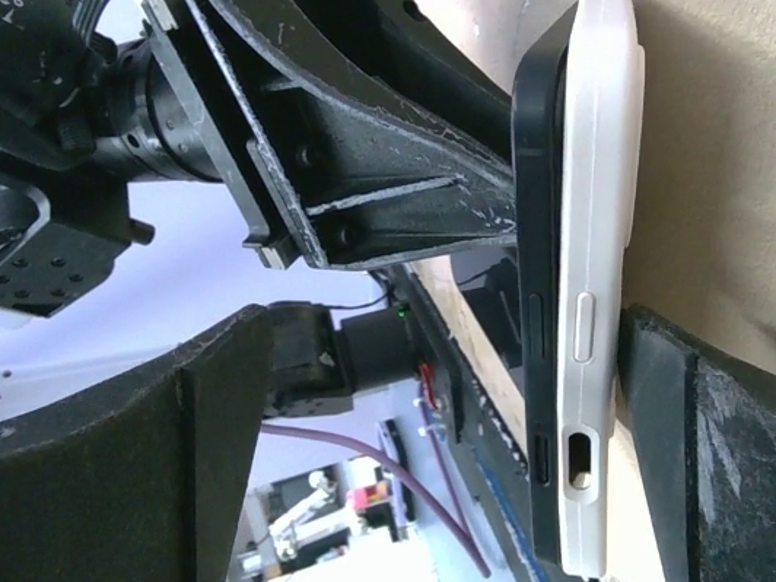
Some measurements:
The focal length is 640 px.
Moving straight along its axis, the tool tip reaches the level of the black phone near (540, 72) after 0.9 in.
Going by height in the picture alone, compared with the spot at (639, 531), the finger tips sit higher.
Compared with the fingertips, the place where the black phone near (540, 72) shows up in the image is higher.
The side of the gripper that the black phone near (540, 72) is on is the right.
